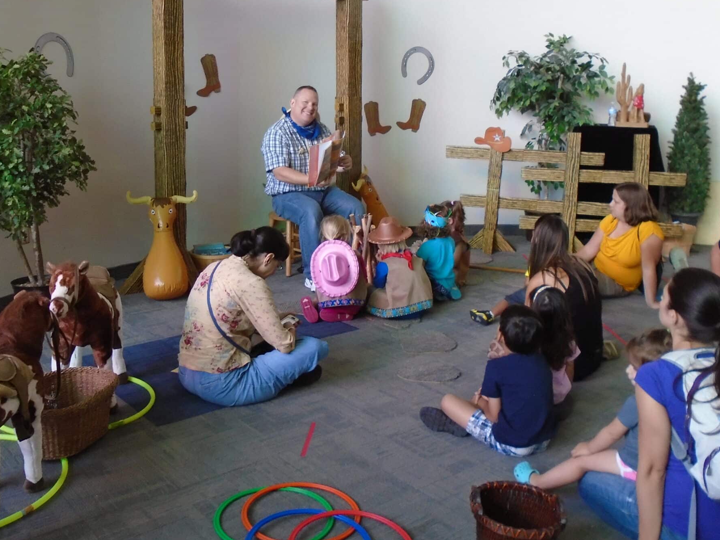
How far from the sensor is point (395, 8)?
23.9 ft

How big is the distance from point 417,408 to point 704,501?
1.57 metres

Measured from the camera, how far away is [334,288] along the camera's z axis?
195 inches

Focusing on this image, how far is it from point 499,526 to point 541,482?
56cm

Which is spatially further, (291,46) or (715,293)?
(291,46)

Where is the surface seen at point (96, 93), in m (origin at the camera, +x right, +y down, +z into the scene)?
(-1.98, -1.32, 5.63)

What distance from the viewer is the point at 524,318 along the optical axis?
303cm

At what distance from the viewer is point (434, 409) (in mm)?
3576

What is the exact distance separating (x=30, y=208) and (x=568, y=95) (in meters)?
4.80

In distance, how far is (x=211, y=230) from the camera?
6744 mm

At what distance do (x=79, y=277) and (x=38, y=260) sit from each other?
5.99 feet

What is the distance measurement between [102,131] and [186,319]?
2639mm

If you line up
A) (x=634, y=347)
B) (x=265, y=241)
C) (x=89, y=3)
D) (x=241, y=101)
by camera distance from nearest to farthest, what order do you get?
(x=634, y=347), (x=265, y=241), (x=89, y=3), (x=241, y=101)

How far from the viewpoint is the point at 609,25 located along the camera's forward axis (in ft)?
23.8

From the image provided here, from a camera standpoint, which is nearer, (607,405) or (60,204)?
(607,405)

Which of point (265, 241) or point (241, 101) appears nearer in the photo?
point (265, 241)

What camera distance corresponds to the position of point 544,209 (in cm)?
690

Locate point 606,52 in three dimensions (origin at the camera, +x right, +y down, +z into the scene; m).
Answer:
(2.37, -2.10, 7.33)

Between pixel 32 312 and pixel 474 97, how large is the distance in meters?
5.54

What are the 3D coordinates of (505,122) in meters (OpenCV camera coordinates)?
(1.45, -1.47, 7.61)

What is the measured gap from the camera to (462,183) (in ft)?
25.6

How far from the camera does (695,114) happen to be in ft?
23.0

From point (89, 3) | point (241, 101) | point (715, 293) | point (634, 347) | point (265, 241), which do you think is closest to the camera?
point (715, 293)
